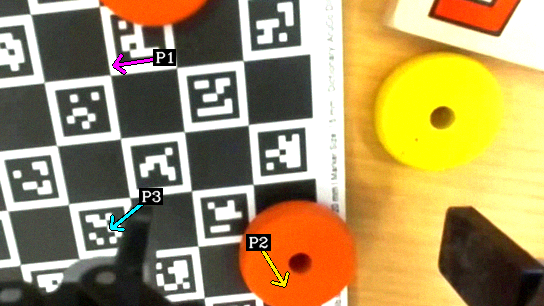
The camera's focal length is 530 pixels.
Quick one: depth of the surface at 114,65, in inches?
6.1
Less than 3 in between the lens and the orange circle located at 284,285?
No
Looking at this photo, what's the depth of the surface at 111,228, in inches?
6.7
